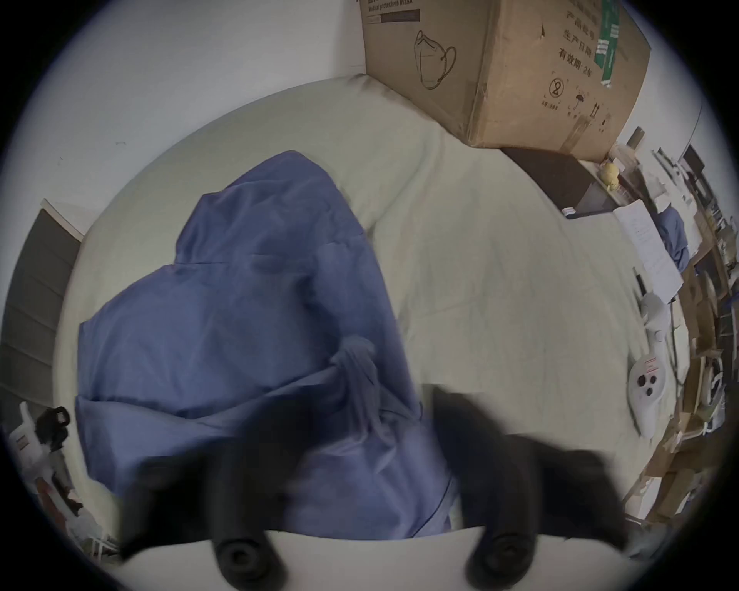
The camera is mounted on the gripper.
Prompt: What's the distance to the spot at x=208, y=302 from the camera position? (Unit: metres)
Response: 0.203 metres

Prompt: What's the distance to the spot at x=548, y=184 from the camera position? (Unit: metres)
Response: 0.231 metres

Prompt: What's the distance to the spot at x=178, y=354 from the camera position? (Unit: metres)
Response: 0.181 metres

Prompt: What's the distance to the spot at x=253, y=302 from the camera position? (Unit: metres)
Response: 0.203 metres

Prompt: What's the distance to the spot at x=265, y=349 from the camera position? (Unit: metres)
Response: 0.187 metres

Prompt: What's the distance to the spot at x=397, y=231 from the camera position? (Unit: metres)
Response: 0.198 metres

